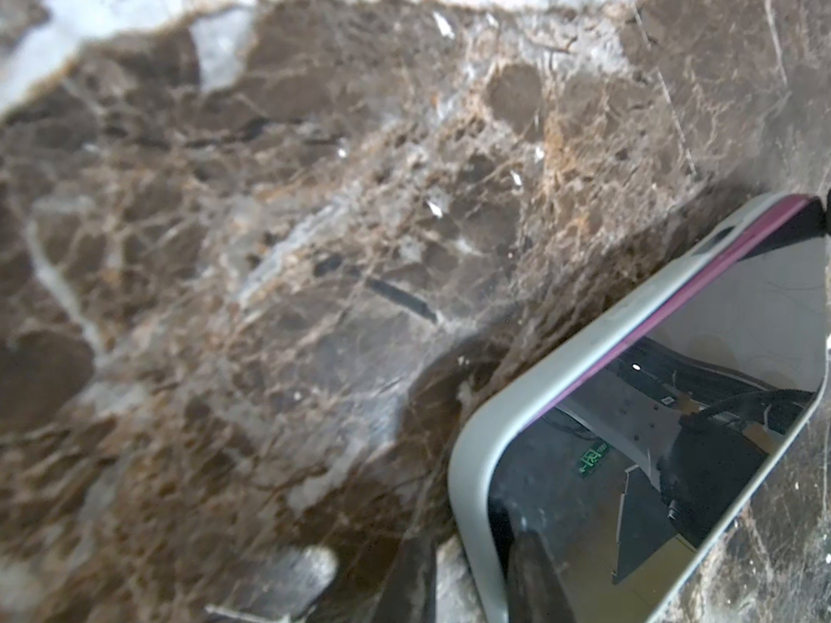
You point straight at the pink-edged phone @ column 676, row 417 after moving 2 inches to the right and 0 inches up.
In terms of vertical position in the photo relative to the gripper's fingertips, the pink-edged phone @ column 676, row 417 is further up.
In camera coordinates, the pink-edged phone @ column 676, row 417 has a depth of 5 inches.
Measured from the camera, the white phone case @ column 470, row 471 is 4 inches away.
